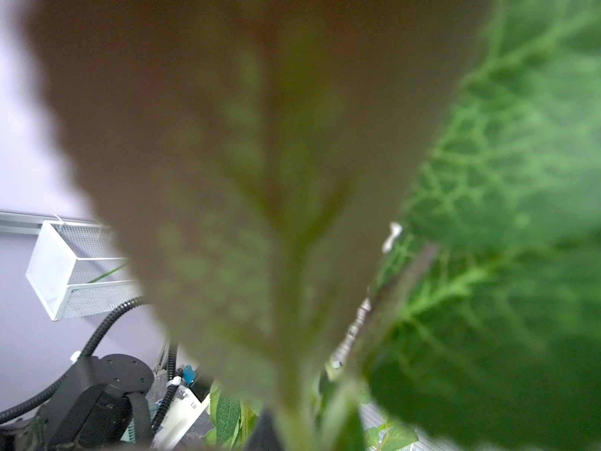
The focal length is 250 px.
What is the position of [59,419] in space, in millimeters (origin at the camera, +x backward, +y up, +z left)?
(-216, -156, 207)

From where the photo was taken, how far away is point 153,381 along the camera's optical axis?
274mm

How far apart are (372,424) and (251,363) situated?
3.2 centimetres

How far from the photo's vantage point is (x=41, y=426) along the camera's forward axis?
8.71 inches

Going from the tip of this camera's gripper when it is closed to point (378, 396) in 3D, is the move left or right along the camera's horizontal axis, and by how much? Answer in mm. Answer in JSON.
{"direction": "right", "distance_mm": 21}

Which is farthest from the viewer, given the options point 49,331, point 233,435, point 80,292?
point 49,331

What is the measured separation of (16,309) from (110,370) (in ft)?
1.267

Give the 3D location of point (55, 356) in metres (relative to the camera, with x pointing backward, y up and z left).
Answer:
(-0.511, -0.250, 0.500)

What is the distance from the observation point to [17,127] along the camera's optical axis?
0.413 meters

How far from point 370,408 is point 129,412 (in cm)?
27.1

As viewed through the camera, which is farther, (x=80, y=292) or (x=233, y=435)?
(x=80, y=292)

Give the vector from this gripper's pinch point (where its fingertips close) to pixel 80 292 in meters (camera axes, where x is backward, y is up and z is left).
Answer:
(-0.330, -0.058, 0.376)

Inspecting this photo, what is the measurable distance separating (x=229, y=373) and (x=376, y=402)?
40 millimetres

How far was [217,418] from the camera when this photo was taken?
63 millimetres

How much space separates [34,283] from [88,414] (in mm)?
364

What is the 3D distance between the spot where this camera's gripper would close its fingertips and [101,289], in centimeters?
51.8

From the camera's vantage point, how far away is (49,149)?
1.455ft

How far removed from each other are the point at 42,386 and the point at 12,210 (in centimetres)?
33.2

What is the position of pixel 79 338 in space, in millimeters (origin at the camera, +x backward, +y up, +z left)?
(-538, -226, 476)

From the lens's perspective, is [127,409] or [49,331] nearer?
[127,409]

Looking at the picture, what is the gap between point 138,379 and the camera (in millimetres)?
262

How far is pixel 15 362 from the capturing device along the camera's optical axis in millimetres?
465

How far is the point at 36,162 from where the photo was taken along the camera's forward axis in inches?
17.17

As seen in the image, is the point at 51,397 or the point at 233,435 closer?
the point at 233,435

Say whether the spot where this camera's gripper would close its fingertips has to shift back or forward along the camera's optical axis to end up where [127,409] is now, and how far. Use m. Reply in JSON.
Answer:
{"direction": "forward", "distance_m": 0.137}

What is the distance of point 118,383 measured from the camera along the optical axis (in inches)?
9.49

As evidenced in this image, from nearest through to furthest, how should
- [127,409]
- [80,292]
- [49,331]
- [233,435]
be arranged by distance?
[233,435]
[127,409]
[80,292]
[49,331]
